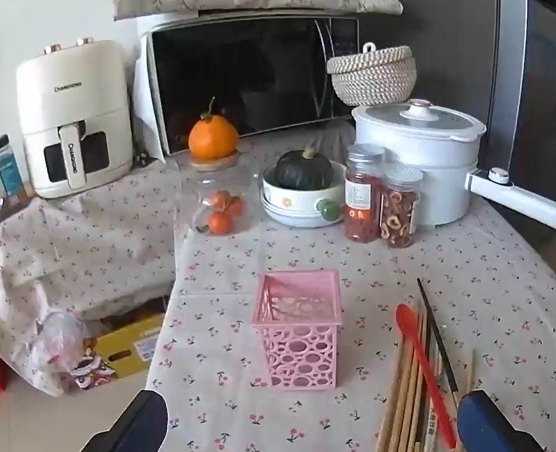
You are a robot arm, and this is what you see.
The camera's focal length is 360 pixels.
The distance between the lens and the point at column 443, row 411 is 285 mm.
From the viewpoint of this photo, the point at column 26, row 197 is 612 mm away.
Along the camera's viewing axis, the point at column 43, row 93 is 539 mm out.
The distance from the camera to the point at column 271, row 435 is 296 mm.
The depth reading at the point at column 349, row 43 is 733 mm.
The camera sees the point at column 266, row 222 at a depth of 644 mm.
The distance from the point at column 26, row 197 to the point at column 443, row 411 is 789 mm.
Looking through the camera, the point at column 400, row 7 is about 675 mm away.
